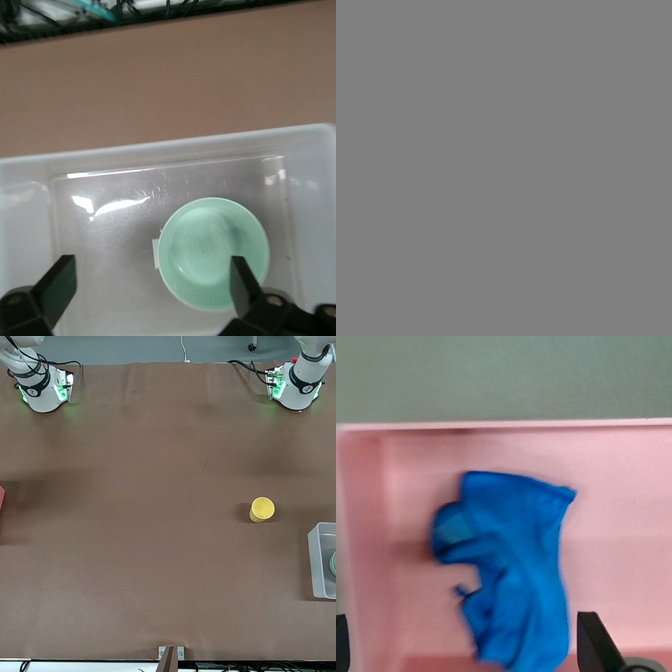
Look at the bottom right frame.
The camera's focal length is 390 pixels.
The off-center distance of the pink bin at (357, 557) from the gripper centerline is 8.0 cm left.
Along the tool axis, the pink bin at (357, 557) sits beyond the tool tip by 10.8 cm.
